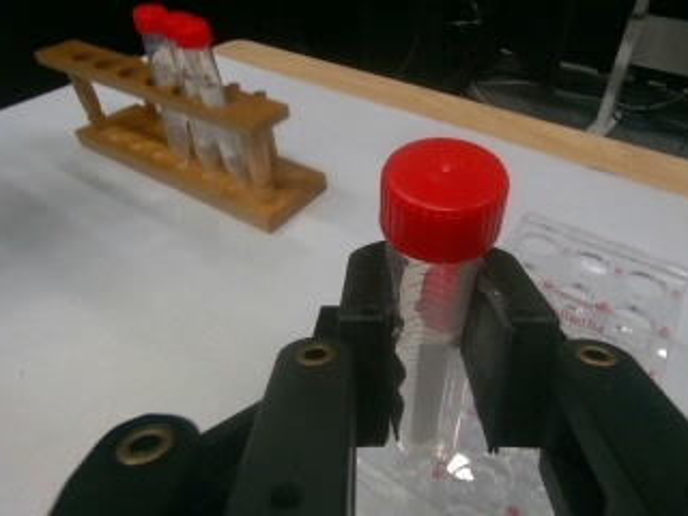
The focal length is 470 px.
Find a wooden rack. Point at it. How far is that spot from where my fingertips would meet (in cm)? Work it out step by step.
Where the fingertips would meet: pixel (419, 284), depth ≈ 11.2 cm
Wooden rack: pixel (125, 134), depth ≈ 41.9 cm
Ahead = object depth - fingertip depth = 41.9 - 11.2 = 30.7 cm
Right of the fingertips ≈ -24.0 cm
Down from the fingertips ≈ -11.7 cm
Distance = √(ahead² + right² + down²) = √(30.7² + (-24.0)² + (-11.7)²) = 40.7 cm
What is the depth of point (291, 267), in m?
0.314
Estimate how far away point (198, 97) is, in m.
0.309
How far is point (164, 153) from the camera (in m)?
0.397
